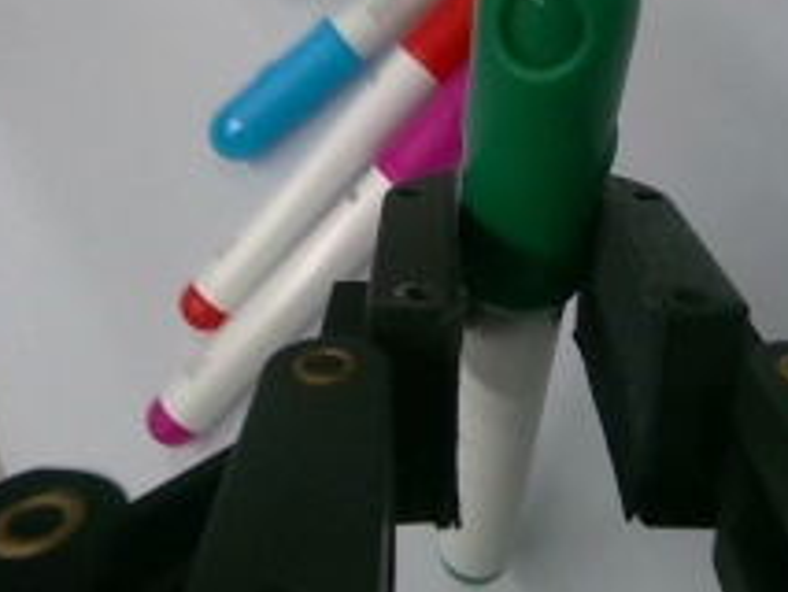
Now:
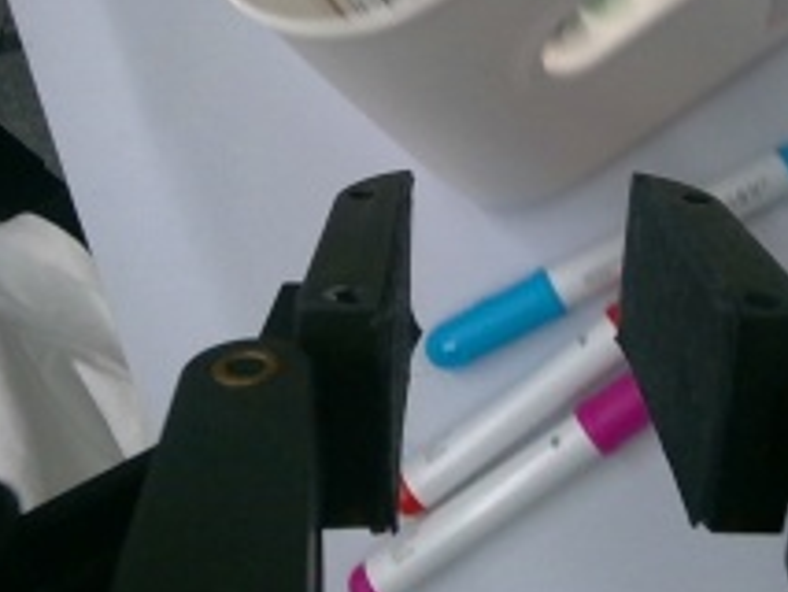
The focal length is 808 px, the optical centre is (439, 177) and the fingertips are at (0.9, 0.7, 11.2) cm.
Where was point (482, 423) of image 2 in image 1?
[276, 201]
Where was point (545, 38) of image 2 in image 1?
out of view
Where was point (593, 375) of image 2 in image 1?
[395, 113]
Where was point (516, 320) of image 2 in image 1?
[306, 83]
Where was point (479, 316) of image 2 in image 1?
[265, 85]
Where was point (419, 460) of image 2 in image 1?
[211, 261]
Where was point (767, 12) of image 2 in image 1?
out of view
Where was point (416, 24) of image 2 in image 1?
out of view
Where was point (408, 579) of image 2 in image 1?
[212, 398]
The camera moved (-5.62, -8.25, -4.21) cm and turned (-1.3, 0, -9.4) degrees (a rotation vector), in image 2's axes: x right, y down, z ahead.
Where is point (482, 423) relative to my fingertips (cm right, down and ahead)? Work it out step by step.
In image 1: (276, 201)
Lens distortion: small
With the camera's turn undone = (276, 201) rotated by (1.3, 0, 9.4) degrees = (276, 156)
Shift in y = 156 - 423 = -267 px
Pixels from centre = 156 - 177 = -21 px
Depth = (focal length × move down - pixels from centre × move ahead) / shift = (808 × (-8.25) - (-21) × (-4.21)) / (-267) = (-6666 - 88.41) / (-267) = -6754.41 / (-267) = 25.3 cm
Right of the camera = (x - centre x) × depth / focal length = (482 - 439) × 25.3 / 808 = 1.3 cm
Down from the camera = (y - centre y) × depth / focal length = (423 - 177) × 25.3 / 808 = 7.7 cm
From the fingertips = (right, down, depth) - fingertips = (1.3, 7.7, 25.3) - (0.9, 0.7, 11.2) = (0.4, 7.0, 14.1) cm
If I closed now, would that point be between the fingertips? no
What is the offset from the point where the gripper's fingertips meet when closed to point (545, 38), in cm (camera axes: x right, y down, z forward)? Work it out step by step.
In image 1: out of view, so can't triangulate
Depth by eye ≈ 17.6 cm
Right of the camera = (x - centre x) × depth / focal length = (545 - 439) × 17.6 / 808 = 2.3 cm
Down from the camera = (y - centre y) × depth / focal length = (38 - 177) × 17.6 / 808 = -3.0 cm
From the fingertips = (right, down, depth) - fingertips = (2.3, -3.0, 17.6) - (0.9, 0.7, 11.2) = (1.4, -3.7, 6.4) cm
If I closed now, would that point be between the fingertips? no
